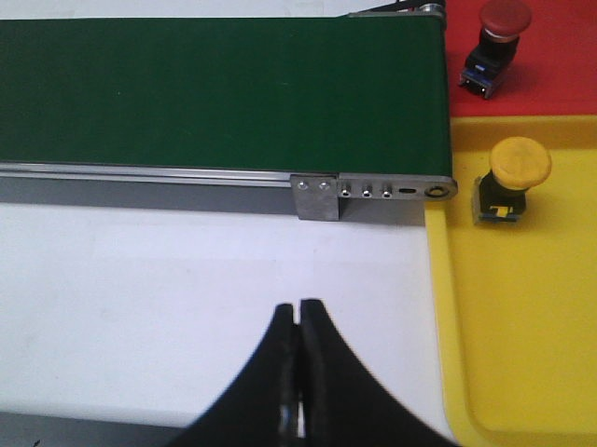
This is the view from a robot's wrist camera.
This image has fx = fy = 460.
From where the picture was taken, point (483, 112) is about 37.8cm away.
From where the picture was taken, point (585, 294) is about 33.1cm away.
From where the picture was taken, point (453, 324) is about 30.6cm away.
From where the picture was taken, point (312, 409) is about 7.5cm away.
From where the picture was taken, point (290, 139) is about 33.3cm away.
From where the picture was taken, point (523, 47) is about 43.5cm away.
